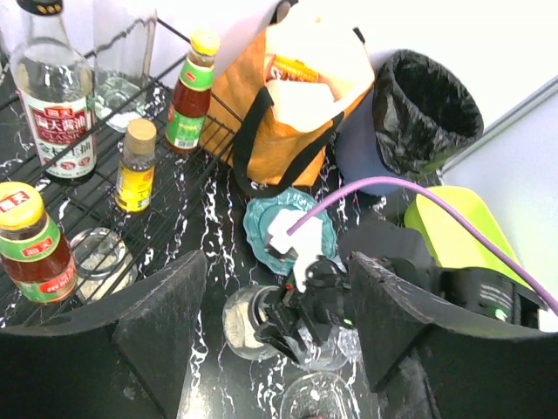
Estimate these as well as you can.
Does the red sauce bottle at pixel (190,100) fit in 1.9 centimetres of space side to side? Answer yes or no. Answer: No.
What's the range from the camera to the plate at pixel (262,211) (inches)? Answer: That's 27.8 inches.
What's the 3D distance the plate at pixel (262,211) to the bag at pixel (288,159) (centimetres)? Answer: Straight line: 12.0 centimetres.
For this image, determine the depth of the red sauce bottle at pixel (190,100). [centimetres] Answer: Its depth is about 44.8 centimetres.
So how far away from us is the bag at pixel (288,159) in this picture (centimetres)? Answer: Around 67.2 centimetres.
